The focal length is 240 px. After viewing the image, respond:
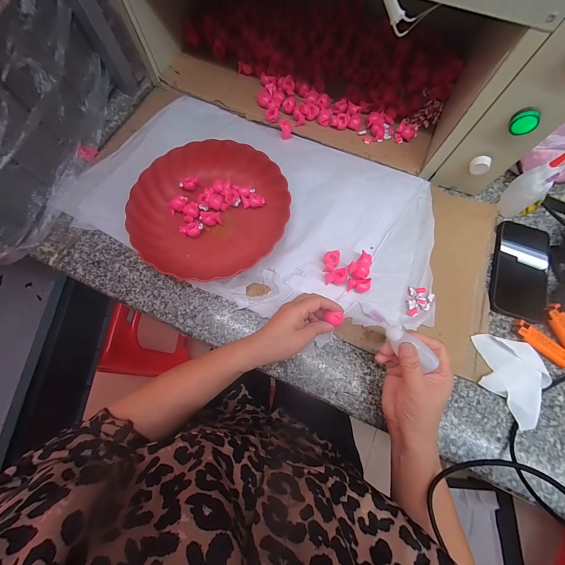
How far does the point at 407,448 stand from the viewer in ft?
0.907

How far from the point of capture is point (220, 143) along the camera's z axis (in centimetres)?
40.6

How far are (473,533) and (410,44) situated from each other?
1.514m

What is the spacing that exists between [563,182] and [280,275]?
0.556m

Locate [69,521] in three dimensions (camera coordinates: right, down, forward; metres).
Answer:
(-0.133, 0.149, 0.151)

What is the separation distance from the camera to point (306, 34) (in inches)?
18.49

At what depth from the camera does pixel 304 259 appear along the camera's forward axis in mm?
385

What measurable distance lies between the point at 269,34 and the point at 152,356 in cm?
83.7

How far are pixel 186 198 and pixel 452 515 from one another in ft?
1.800

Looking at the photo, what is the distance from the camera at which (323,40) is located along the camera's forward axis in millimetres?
472

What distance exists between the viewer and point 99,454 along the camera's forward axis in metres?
0.233

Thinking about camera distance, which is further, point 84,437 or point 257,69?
point 257,69

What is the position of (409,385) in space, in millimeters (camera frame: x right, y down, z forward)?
(140, 113, 266)

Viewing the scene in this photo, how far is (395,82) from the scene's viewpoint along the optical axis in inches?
18.55

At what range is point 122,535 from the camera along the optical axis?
0.159m

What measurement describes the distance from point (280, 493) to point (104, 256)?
413mm

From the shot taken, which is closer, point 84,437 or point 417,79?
point 84,437

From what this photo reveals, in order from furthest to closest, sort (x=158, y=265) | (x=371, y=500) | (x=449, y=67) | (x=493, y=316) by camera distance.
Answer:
1. (x=449, y=67)
2. (x=493, y=316)
3. (x=158, y=265)
4. (x=371, y=500)

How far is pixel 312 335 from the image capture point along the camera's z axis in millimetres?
319

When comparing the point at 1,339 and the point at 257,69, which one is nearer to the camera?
the point at 257,69

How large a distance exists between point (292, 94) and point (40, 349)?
2.179ft

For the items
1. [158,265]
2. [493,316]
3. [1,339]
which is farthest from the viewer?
[1,339]

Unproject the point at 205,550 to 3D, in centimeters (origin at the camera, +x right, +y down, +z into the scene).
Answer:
(-4.7, 16.3, 14.7)
